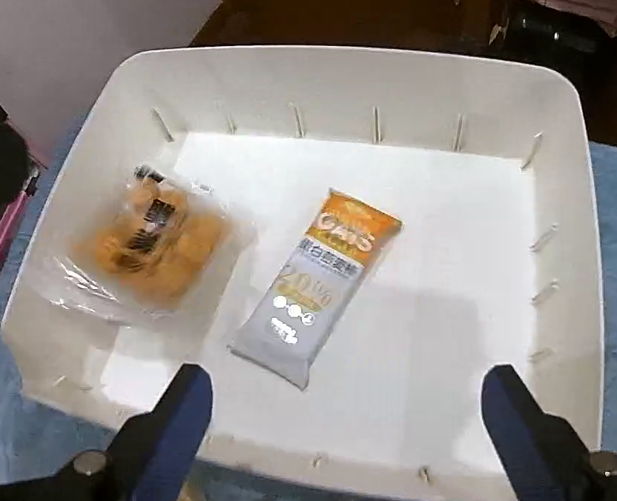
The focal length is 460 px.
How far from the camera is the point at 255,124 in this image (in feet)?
1.120

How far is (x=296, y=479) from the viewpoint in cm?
16.8

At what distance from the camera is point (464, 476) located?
22.3 centimetres

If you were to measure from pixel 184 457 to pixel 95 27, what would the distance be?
1156 mm

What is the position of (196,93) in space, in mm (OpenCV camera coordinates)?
(-87, -118, 323)

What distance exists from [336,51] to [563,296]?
0.198 meters

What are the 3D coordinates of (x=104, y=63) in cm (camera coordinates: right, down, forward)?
(-53.6, -47.9, 101.8)

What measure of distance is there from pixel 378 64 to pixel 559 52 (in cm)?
74.1

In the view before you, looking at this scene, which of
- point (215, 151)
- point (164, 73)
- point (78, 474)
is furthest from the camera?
point (215, 151)

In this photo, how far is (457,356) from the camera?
0.257 metres

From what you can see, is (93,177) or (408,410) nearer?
(408,410)

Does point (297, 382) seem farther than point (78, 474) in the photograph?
Yes

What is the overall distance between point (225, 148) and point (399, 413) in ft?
0.774

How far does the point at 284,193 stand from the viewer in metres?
0.325

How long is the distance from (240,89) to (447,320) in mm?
214

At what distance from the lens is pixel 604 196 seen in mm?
284

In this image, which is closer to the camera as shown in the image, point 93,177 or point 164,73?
point 93,177

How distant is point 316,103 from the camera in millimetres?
309

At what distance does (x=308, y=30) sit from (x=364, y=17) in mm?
189

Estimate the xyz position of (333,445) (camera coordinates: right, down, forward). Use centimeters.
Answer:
(1.3, 11.3, 24.6)

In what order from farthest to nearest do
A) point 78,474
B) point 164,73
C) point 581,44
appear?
point 581,44
point 164,73
point 78,474

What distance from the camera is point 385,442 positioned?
0.794 ft

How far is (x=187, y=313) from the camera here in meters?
0.297
